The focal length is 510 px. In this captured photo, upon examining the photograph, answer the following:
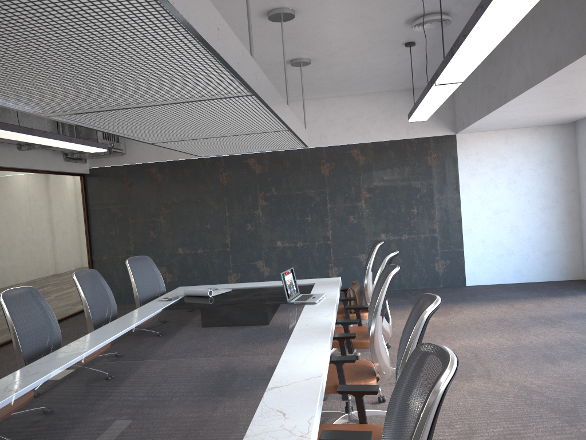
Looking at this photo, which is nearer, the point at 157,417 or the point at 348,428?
the point at 157,417

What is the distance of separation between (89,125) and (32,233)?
15.8ft

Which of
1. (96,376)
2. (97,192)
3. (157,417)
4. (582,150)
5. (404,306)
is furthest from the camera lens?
(97,192)

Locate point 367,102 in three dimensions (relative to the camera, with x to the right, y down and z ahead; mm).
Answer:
(1254, -1990, 8590)

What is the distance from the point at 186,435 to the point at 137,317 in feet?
8.32

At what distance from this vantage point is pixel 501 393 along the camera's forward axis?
4027 mm

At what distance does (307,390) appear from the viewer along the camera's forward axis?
7.89 ft

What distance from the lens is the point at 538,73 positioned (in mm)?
4618

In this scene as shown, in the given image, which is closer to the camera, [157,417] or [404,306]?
[157,417]

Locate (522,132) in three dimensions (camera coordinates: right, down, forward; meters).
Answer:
(3.75, -1.44, 8.31)

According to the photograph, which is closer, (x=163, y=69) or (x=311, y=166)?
(x=163, y=69)

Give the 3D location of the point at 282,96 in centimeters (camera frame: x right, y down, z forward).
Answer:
(-16, -200, 824)

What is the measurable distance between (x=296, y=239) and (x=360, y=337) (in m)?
4.62

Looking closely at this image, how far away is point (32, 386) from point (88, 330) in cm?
175

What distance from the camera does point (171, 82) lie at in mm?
2651

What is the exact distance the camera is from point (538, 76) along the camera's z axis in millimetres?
4635

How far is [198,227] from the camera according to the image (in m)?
9.05

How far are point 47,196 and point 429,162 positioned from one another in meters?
6.27

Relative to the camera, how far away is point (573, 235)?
8.29 meters

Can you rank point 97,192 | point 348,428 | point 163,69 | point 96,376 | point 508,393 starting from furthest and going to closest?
point 97,192 → point 508,393 → point 96,376 → point 348,428 → point 163,69

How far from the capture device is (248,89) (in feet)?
9.33

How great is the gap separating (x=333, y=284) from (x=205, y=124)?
2.20 metres

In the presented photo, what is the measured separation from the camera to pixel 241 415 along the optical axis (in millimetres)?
2185
